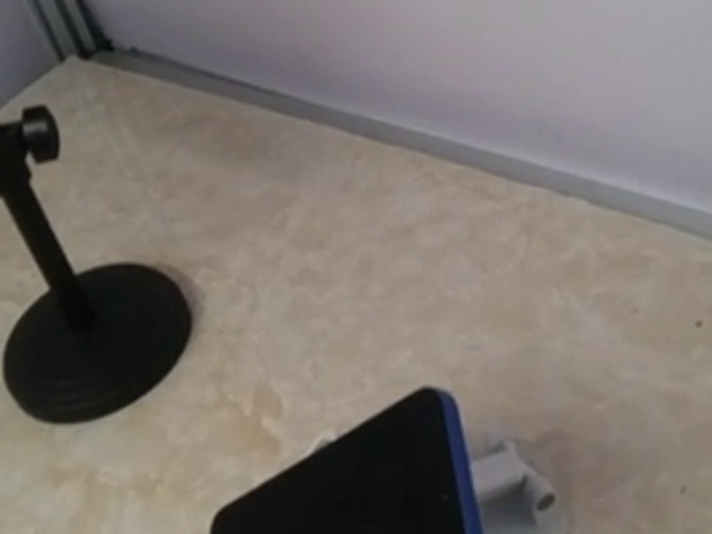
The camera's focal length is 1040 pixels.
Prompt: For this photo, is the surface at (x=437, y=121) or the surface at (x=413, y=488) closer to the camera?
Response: the surface at (x=413, y=488)

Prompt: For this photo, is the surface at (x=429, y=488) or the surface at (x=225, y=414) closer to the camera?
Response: the surface at (x=429, y=488)

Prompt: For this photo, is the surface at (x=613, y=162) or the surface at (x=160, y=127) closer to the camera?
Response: the surface at (x=613, y=162)

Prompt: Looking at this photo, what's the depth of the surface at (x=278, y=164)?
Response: 67.8cm

